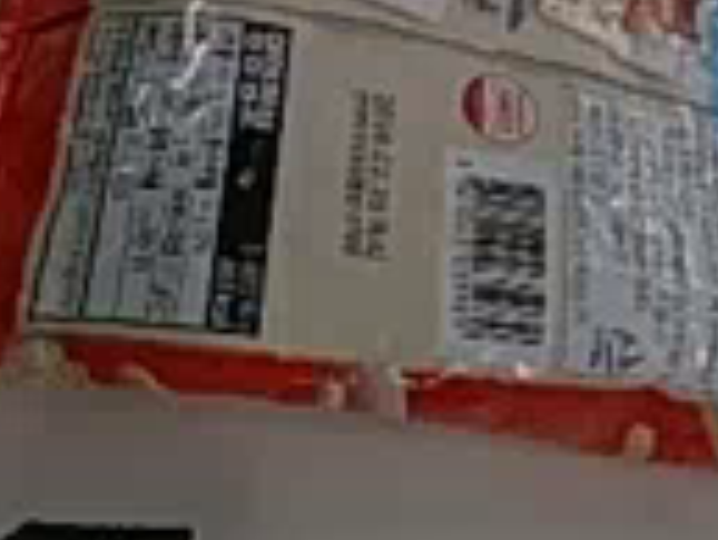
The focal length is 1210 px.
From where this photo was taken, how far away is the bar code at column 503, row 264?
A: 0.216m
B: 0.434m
A
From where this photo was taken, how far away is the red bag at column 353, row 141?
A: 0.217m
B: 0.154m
A
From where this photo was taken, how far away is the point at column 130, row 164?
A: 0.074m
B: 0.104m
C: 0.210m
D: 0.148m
C
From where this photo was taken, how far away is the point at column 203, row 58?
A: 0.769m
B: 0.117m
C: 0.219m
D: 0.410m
C
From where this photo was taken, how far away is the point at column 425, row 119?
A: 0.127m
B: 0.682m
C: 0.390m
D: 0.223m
D
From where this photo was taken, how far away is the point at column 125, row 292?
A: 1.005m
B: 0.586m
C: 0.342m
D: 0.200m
D
